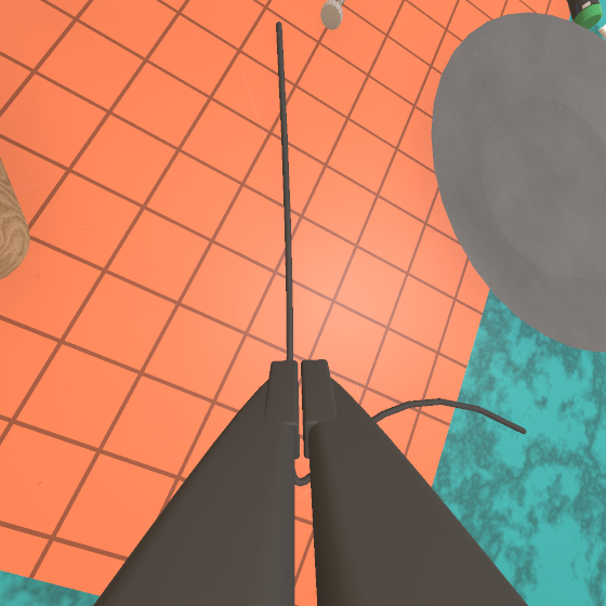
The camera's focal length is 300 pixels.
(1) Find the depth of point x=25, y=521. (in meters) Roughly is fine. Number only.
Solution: 0.13
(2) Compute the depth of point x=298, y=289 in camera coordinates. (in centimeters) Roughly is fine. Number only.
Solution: 17
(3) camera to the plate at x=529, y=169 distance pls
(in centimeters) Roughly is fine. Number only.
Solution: 22
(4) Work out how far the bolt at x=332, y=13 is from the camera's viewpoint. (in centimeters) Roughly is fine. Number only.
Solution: 19
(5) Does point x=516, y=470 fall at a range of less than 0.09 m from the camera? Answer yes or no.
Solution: no
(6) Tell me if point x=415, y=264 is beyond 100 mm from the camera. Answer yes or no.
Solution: yes
